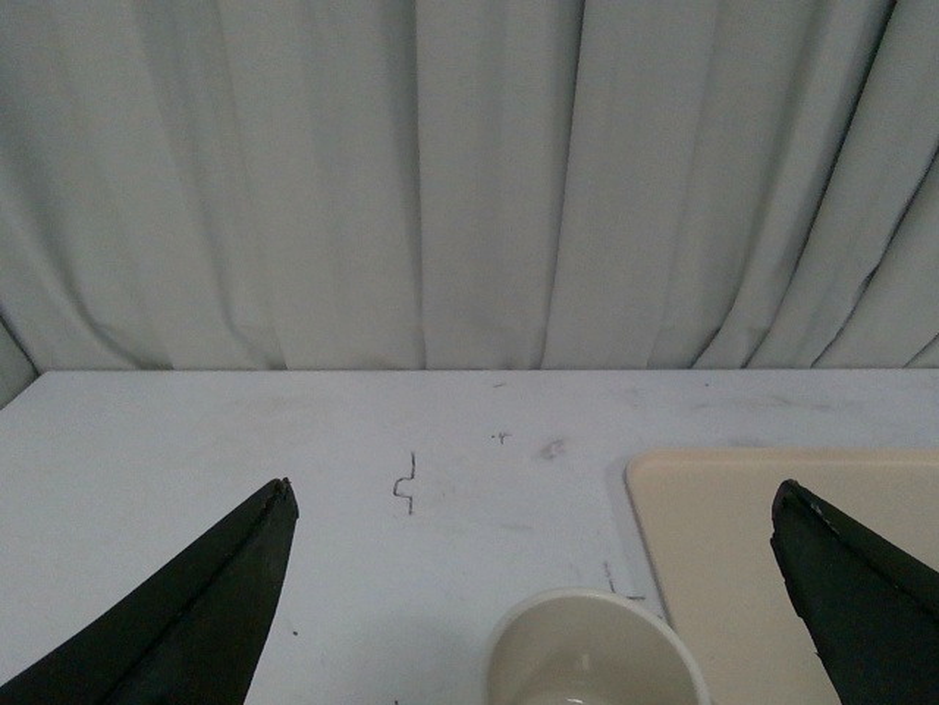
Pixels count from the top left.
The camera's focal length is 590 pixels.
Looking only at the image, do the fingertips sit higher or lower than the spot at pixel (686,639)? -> Higher
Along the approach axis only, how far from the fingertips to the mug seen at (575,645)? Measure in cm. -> 10.6 cm
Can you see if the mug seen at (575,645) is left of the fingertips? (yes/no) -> No
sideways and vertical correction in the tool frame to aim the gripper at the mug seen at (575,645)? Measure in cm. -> 4.6 cm right, then 20.3 cm down
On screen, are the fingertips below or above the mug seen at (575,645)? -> Above
